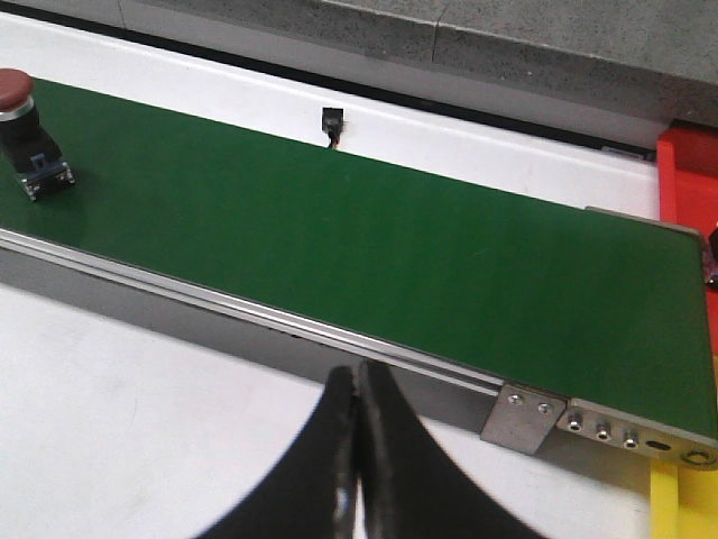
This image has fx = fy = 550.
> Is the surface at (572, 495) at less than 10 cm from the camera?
No.
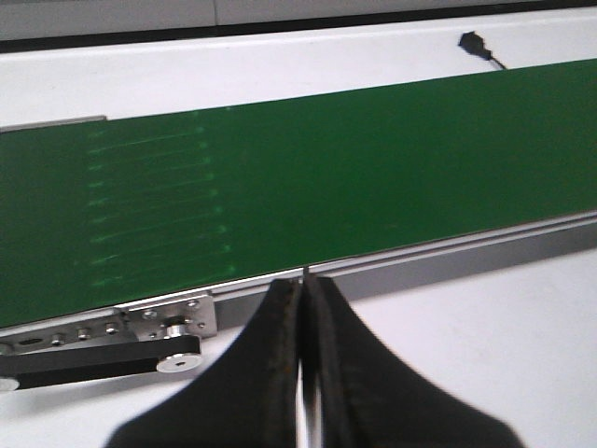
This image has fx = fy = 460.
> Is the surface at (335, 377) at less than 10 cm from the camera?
Yes.
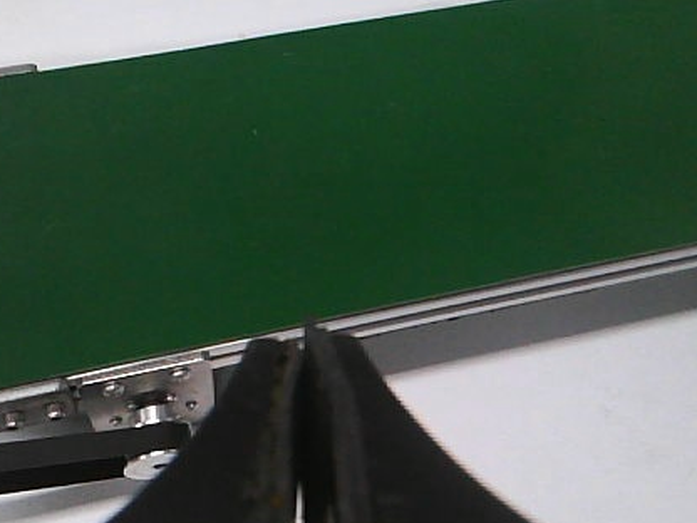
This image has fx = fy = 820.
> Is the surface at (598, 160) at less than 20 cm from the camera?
No.
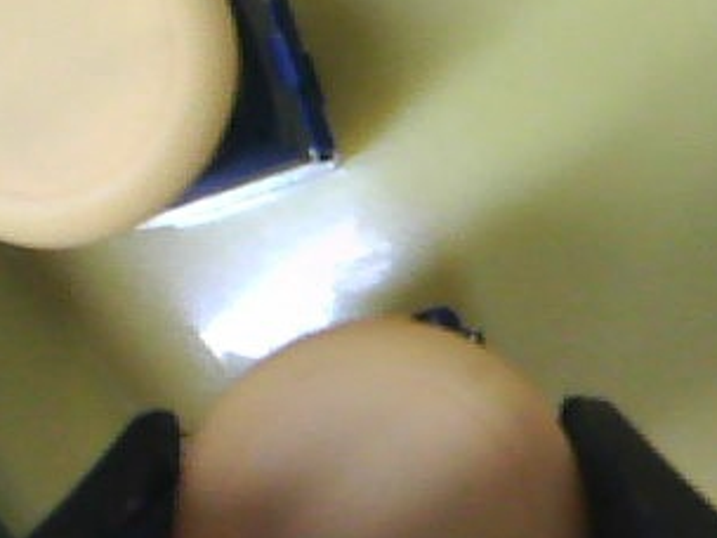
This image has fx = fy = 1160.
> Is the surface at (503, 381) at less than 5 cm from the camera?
No.
